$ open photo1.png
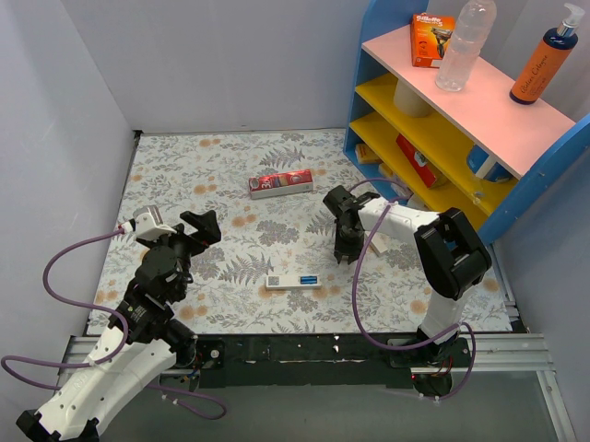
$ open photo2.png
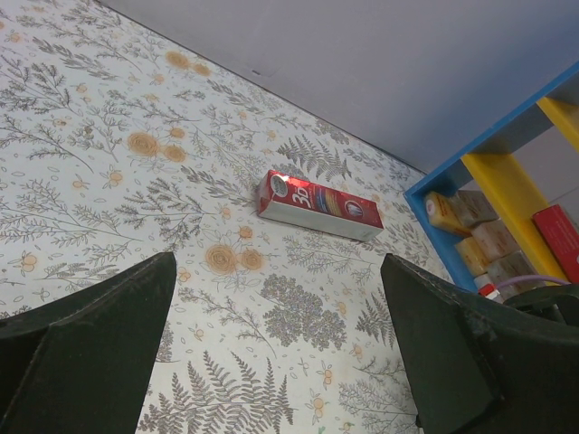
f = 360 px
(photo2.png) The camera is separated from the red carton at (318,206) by 0.51 m.
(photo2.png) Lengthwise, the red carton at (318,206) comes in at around 0.20 m.
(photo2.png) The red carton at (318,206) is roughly 0.07 m across.
